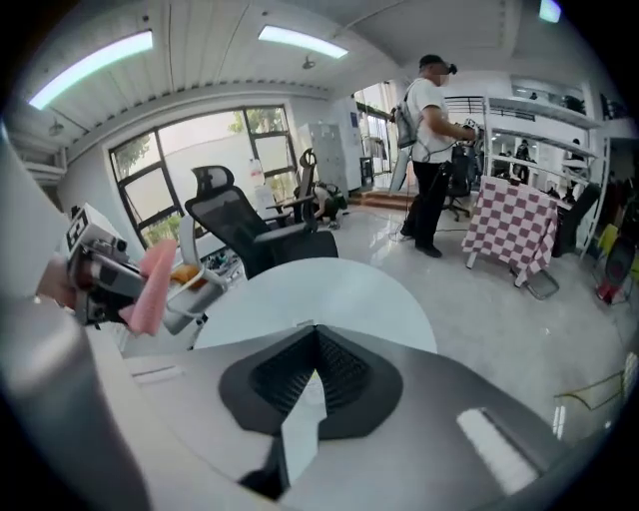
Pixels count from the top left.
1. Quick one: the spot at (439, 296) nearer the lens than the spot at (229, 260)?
Yep
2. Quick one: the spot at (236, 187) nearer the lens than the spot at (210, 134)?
Yep
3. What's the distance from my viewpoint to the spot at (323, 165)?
3.02 m
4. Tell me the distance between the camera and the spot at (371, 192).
3.32 m
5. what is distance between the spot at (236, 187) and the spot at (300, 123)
3.08 m
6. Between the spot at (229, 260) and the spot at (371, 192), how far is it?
3.29 m
